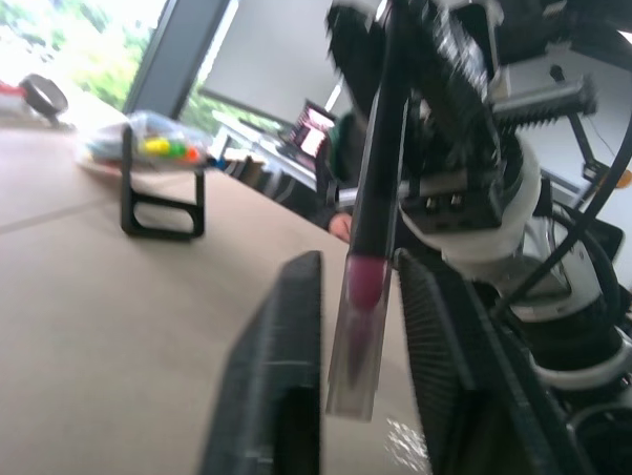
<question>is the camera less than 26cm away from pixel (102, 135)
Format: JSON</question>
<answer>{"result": false}</answer>
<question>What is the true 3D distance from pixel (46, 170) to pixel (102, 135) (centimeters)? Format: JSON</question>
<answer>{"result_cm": 6.3}</answer>
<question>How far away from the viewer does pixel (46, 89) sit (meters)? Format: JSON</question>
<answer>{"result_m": 0.491}</answer>
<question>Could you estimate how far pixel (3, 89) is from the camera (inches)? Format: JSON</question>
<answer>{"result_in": 17.2}</answer>
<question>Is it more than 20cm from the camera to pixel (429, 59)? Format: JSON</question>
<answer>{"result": false}</answer>
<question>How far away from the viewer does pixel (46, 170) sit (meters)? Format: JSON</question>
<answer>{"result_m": 0.385}</answer>
